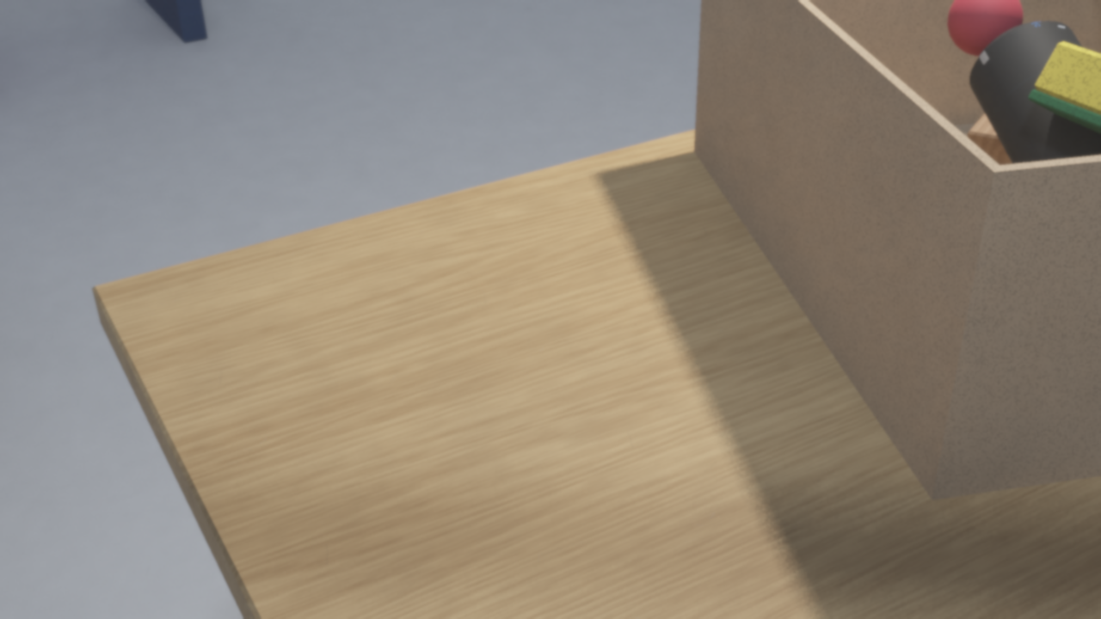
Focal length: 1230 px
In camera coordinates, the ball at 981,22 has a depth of seven hundred seventeen millimetres.
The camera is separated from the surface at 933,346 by five hundred fifty-nine millimetres.
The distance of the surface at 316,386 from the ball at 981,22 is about four hundred thirty-four millimetres.
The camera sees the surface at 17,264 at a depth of two thousand one hundred fourteen millimetres.
